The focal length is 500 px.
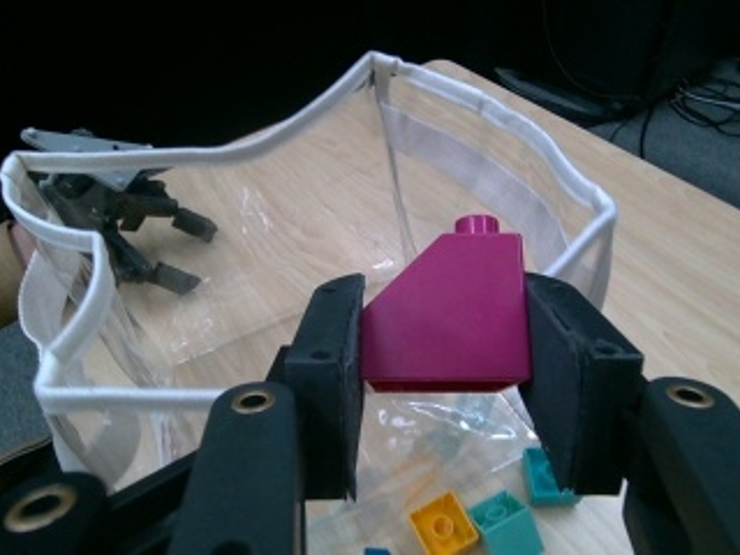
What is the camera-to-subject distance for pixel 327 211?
1.746 ft

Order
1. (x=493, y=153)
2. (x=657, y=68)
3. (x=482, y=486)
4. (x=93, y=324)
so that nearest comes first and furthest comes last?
(x=93, y=324) → (x=493, y=153) → (x=482, y=486) → (x=657, y=68)

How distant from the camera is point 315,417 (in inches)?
2.89

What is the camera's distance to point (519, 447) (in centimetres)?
34.3

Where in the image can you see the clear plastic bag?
(486, 163)

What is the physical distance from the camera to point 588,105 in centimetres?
171.4

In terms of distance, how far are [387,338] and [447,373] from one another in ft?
0.04

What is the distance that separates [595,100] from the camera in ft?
5.57

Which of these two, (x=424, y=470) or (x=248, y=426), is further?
(x=424, y=470)

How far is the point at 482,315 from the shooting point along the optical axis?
97 mm

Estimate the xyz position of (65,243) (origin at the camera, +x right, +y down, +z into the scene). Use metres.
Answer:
(-0.133, -0.015, 0.227)

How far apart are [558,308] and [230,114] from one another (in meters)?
1.54

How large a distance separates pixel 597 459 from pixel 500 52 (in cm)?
193.0

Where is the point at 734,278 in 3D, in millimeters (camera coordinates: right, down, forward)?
(319, 1, 420)

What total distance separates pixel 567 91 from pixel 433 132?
1659mm

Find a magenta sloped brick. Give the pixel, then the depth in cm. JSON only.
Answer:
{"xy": [445, 311], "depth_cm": 9.9}

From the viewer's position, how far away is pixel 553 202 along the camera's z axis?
0.27 meters

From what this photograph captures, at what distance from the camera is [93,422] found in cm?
17.9

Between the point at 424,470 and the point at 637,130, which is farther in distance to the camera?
the point at 637,130
